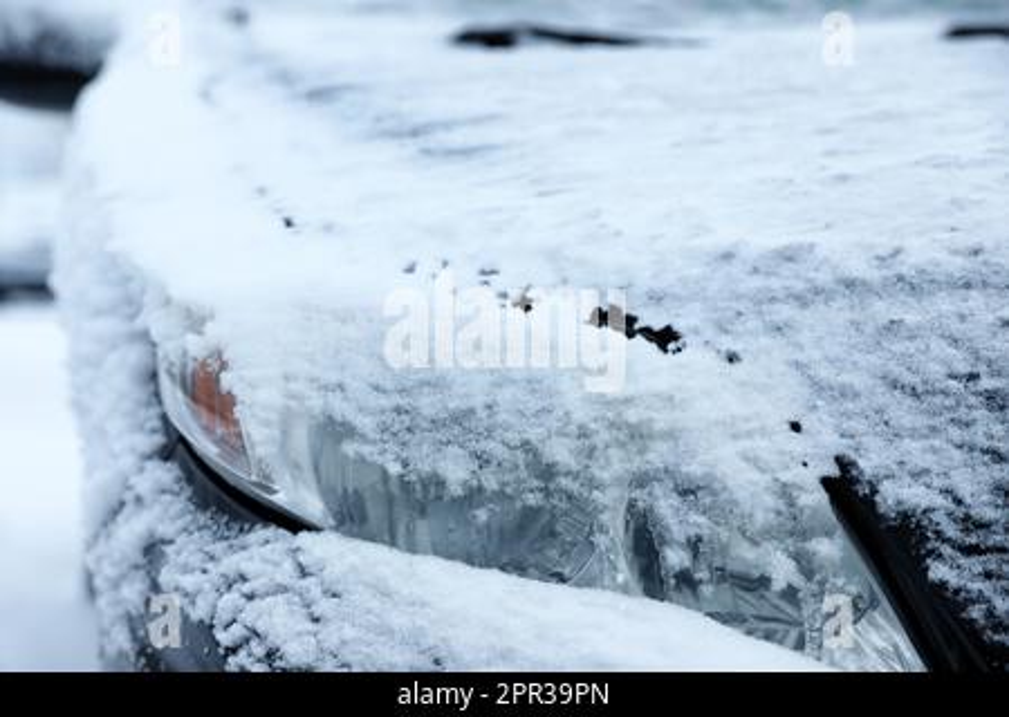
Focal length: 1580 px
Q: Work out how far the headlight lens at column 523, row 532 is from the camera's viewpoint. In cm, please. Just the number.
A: 104.6
